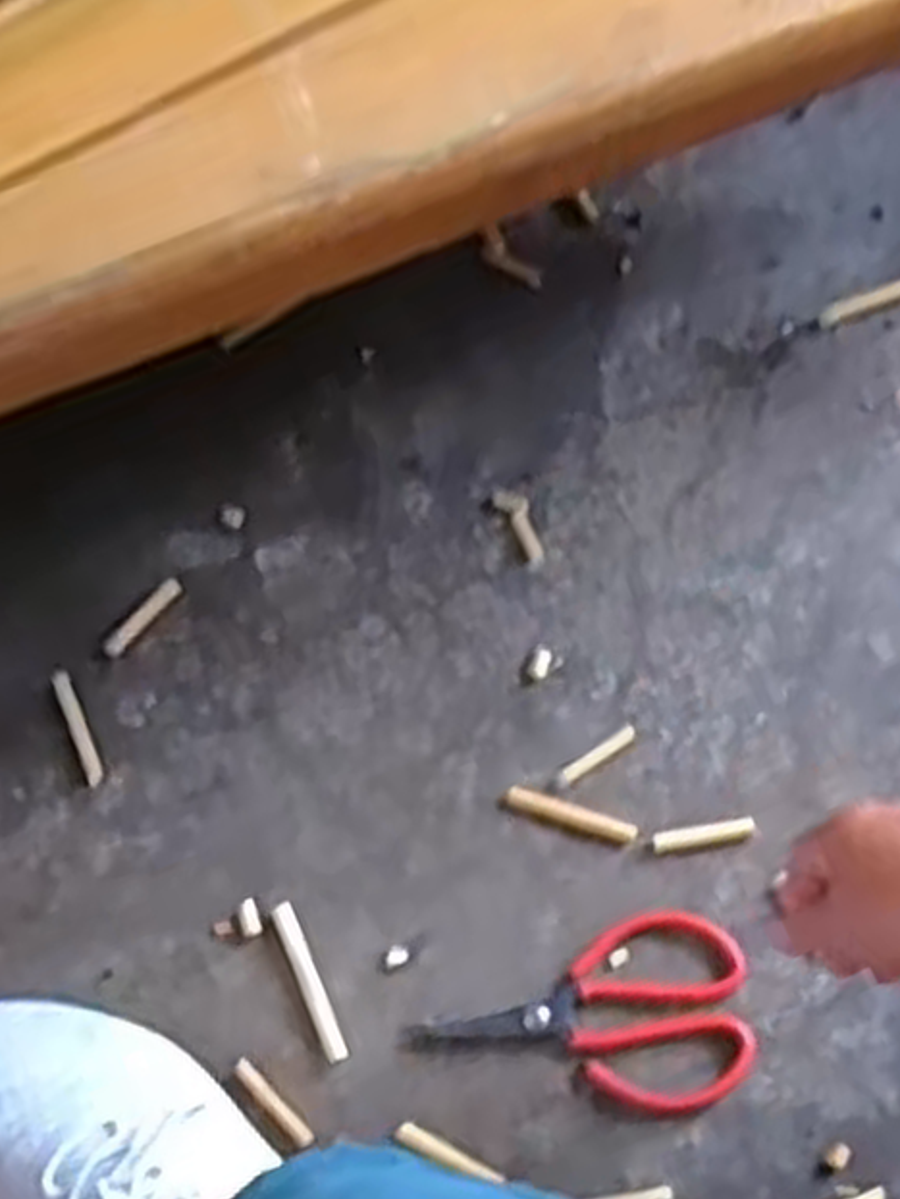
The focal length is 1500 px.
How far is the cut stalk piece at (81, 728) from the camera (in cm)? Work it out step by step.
Edge pixels: (57, 669), (99, 787)
Physical span ≈ 6.3 cm
Span in pixels = sqrt((99 - 57)^2 + (787 - 669)^2) = 125 px
Depth = focal length * physical span / span in pixels = 1500 * 6.3 / 125 = 75.6 cm
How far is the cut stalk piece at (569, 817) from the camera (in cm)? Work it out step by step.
Edge pixels: (502, 794), (636, 841)
Physical span ≈ 7.1 cm
Span in pixels = sqrt((636 - 502)^2 + (841 - 794)^2) = 142 px
Depth = focal length * physical span / span in pixels = 1500 * 7.1 / 142 = 75.0 cm
